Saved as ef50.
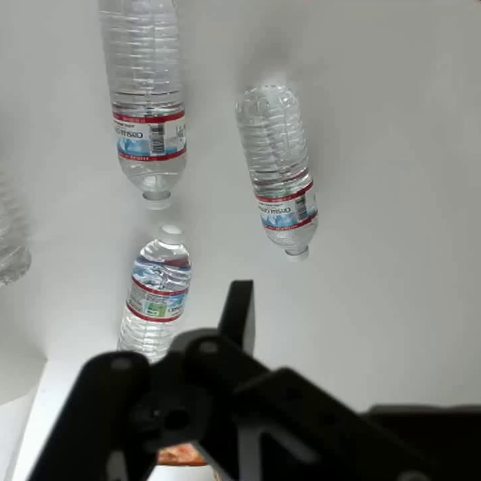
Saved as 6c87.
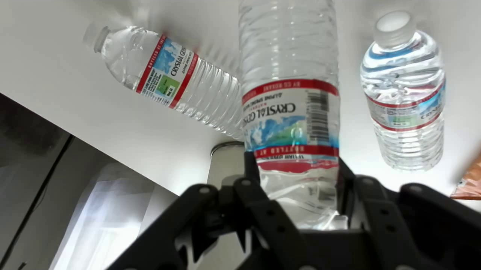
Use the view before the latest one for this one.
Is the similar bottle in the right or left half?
left
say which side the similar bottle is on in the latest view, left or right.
left
